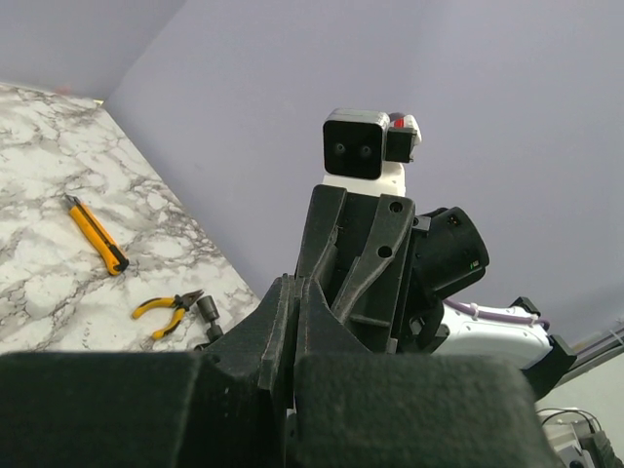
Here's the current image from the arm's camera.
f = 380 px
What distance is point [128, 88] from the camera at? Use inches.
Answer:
33.3 inches.
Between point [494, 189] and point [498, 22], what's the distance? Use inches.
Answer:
11.4 inches.
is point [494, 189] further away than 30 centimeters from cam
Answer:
Yes.
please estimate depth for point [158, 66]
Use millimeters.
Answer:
822 millimeters.
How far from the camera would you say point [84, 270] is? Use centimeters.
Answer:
53.0 centimeters.
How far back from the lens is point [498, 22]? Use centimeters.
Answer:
66.0 centimeters.
